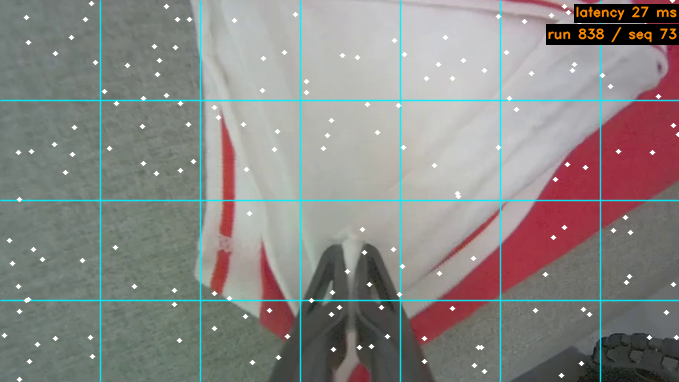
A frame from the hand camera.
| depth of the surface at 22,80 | 10.4 centimetres |
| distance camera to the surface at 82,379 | 9.9 centimetres |
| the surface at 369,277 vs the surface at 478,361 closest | The surface at 369,277 |
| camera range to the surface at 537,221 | 14.2 centimetres |
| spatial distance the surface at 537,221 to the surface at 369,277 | 8.6 centimetres |
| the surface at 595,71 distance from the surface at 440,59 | 6.2 centimetres |
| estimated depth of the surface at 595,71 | 14.0 centimetres |
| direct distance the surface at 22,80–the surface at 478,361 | 17.2 centimetres |
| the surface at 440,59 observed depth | 13.5 centimetres |
